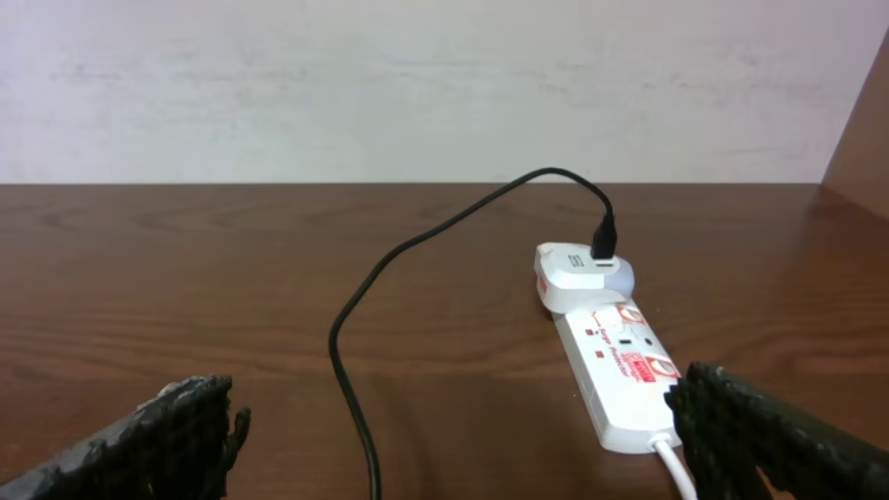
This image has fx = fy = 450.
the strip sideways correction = 12 centimeters to the right
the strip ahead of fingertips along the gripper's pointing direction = 17 centimeters
